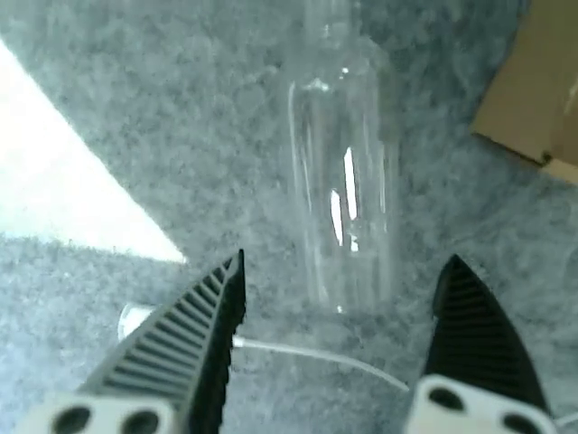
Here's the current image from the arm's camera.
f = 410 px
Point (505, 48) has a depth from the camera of 0.151 m.
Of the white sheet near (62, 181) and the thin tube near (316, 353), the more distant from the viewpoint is the thin tube.
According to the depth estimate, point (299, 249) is 0.184 m from the camera.
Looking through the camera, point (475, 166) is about 0.169 m away.
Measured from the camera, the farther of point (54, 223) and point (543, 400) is point (54, 223).
